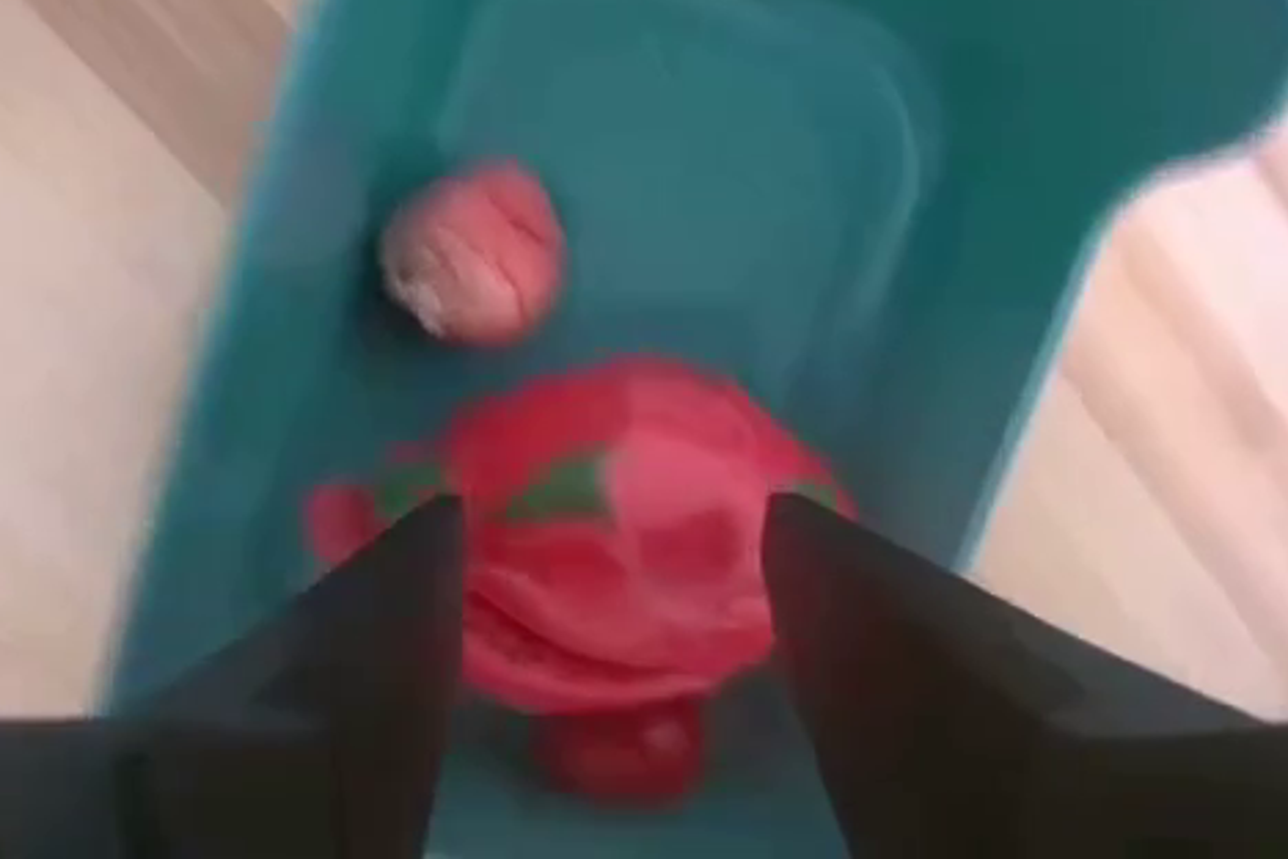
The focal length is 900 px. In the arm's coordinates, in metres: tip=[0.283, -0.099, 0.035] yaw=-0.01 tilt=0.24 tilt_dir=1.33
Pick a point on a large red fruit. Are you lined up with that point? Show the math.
Large red fruit: at (620, 543)
Where the gripper would land: (619, 501)
Offset right in the image ≈ 0.000 m
Offset up in the image ≈ -0.006 m
Image right, in the arm's axes = (cos(yaw), sin(yaw)) = (cos(-0.01), sin(-0.01)) = (1.000, -0.010)
Image up, in the arm's axes = (-sin(yaw), cos(yaw)) = (0.010, 1.000)
Move = offset right * image right + offset up * image up = 0.000 * (1.000, -0.010) + (-0.006) * (0.010, 1.000) = (0.000, -0.006) m
Goal = tip + move = (0.283, -0.099) + (0.000, -0.006) = (0.283, -0.105) m
Length of the move = sqrt(0.000^2 + (-0.006)^2) = 0.006 m
Lined up (within 0.02 m)? 0.006 < 0.02, so yes
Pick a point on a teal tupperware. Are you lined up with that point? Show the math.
Teal tupperware: at (771, 117)
Where the gripper would land: (619, 501)
Offset right in the image ≈ 0.031 m
Offset up in the image ≈ 0.055 m
Image right, in the arm's axes = (cos(yaw), sin(yaw)) = (cos(-0.01), sin(-0.01)) = (1.000, -0.010)
Image up, in the arm's axes = (-sin(yaw), cos(yaw)) = (0.010, 1.000)
Move = offset right * image right + offset up * image up = 0.031 * (1.000, -0.010) + 0.055 * (0.010, 1.000) = (0.032, 0.055) m
Goal = tip + move = (0.283, -0.099) + (0.032, 0.055) = (0.315, -0.044) m
Length of the move = sqrt(0.032^2 + 0.055^2) = 0.064 m
Lined up (within 0.02 m)? 0.064 >= 0.02, so no
